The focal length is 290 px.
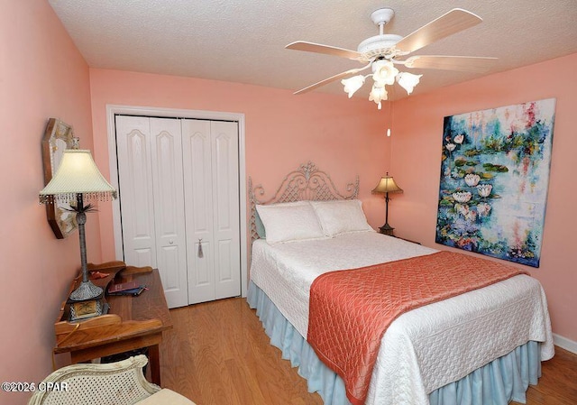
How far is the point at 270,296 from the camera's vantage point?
264 cm

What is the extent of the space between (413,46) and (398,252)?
1731 millimetres

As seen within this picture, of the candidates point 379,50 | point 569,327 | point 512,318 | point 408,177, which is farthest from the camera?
point 408,177

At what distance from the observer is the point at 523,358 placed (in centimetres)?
193

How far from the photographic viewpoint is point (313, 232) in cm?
304

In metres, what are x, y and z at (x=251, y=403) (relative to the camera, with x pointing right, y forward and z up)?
(-0.24, 1.88, -1.29)

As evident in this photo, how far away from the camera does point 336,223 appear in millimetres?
3199

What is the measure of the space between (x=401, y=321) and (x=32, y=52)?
7.17 feet

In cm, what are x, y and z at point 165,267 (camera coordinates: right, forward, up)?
(-128, 305, -67)

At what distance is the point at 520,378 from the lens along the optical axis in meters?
1.91

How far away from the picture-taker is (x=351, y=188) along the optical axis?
3.84 meters

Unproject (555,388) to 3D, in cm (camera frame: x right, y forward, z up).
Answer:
(181, 199, -125)

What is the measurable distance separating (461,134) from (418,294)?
2.16m

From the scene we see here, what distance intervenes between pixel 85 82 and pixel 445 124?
3.53 m

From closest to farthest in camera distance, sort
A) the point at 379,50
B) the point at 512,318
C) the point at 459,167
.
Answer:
the point at 379,50 → the point at 512,318 → the point at 459,167

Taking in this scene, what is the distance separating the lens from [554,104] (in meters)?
2.41

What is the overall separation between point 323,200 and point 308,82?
136 centimetres

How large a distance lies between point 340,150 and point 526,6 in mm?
2224

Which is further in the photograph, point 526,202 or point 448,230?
point 448,230

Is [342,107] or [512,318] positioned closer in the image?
[512,318]

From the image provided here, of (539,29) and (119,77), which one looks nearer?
(539,29)

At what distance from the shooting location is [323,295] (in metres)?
1.84

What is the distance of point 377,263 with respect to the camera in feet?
7.46
